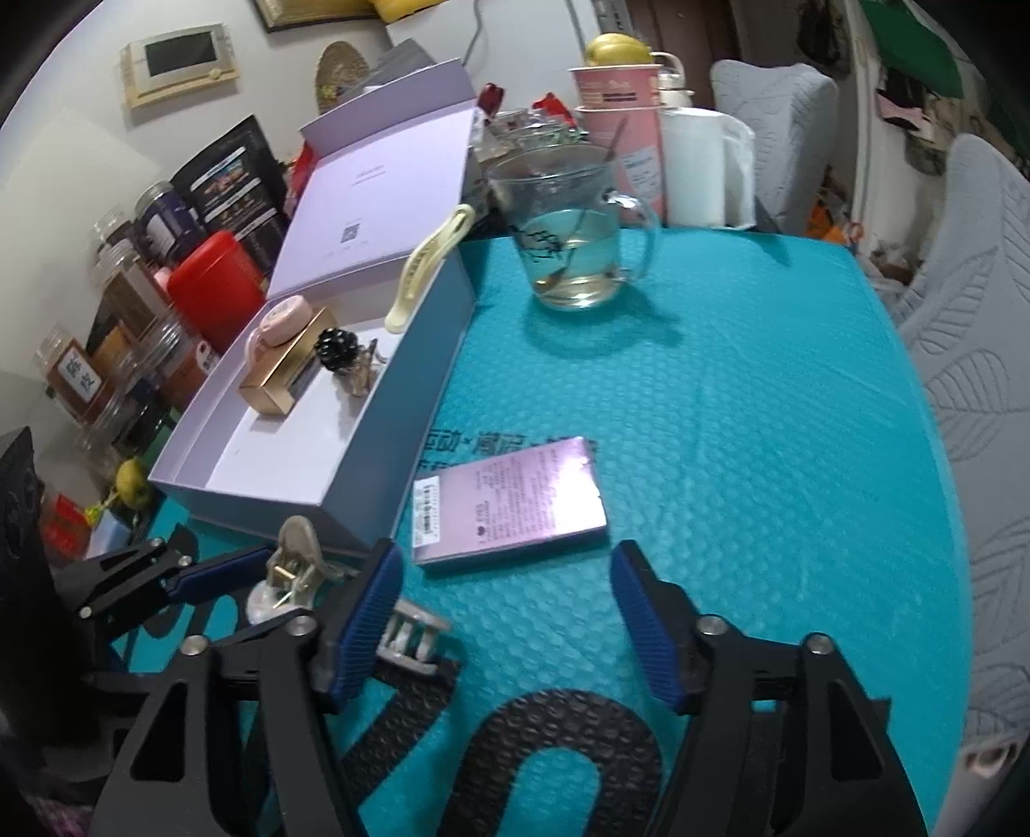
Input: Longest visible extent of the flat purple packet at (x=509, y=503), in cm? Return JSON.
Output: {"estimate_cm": 8.9}
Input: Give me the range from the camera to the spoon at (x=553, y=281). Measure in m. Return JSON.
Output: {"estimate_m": 0.261}
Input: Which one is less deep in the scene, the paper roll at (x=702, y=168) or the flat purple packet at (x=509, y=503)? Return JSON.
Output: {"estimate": "flat purple packet"}
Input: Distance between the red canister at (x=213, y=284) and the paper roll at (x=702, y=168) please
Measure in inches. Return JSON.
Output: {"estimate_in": 19.1}
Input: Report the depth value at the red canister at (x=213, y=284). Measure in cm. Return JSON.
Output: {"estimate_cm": 30.5}
